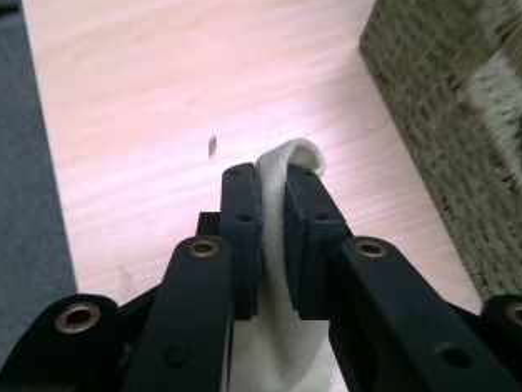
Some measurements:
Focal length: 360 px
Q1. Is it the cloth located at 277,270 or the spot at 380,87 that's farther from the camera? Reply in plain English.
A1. Comparing the cloth located at 277,270 with the spot at 380,87, the object at greater depth is the spot at 380,87.

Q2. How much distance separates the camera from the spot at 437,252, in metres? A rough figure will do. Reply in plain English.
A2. Looking through the camera, the spot at 437,252 is about 0.25m away.

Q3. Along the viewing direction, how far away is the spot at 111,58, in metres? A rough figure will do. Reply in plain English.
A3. The estimated depth of the spot at 111,58 from the camera is 0.28m.

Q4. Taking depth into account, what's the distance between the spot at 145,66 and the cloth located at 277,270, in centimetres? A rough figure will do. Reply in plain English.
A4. The cloth located at 277,270 lies at a distance from the spot at 145,66 of about 23cm.

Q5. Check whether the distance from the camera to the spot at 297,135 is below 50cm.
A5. yes

